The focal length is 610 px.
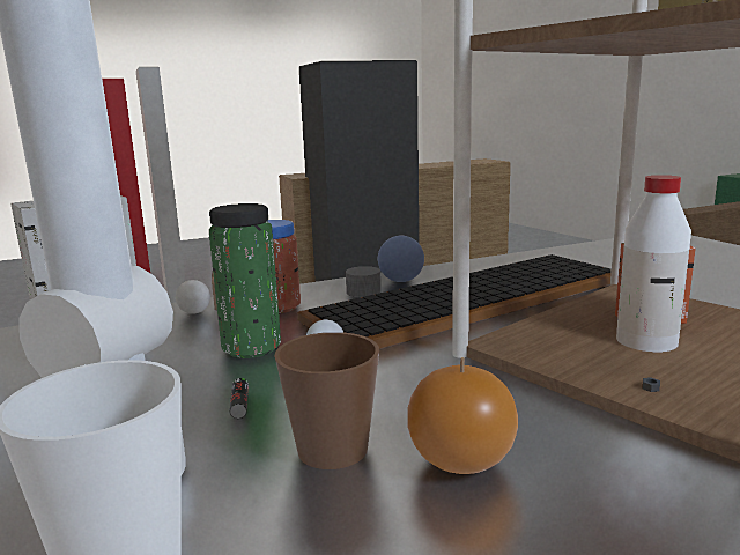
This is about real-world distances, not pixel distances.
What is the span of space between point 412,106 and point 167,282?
3.888 feet

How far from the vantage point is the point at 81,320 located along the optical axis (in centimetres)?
35.6

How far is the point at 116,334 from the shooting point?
369 millimetres

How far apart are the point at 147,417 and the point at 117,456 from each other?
0.021 m

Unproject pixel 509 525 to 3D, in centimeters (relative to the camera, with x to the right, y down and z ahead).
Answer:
(8.5, 15.1, 37.1)

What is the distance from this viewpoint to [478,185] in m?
2.285

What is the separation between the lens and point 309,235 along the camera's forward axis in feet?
6.802

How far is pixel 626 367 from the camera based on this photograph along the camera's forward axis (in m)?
0.554

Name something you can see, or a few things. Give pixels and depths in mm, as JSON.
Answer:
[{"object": "ball", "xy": [400, 258], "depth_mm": 836}, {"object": "cup", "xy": [330, 397], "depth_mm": 408}, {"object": "battery", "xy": [239, 398], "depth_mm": 513}]

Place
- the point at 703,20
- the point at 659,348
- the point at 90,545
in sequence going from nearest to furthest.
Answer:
1. the point at 90,545
2. the point at 703,20
3. the point at 659,348

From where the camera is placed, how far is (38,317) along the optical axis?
36.7 cm

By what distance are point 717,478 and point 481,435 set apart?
16.6 cm

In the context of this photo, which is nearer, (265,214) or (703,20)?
(703,20)

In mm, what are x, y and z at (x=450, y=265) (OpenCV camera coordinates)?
(126, -19, 954)

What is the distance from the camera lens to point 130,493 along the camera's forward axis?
289 mm

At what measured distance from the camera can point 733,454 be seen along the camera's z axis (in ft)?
1.406

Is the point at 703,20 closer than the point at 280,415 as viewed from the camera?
Yes

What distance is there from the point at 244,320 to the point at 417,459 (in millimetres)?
250
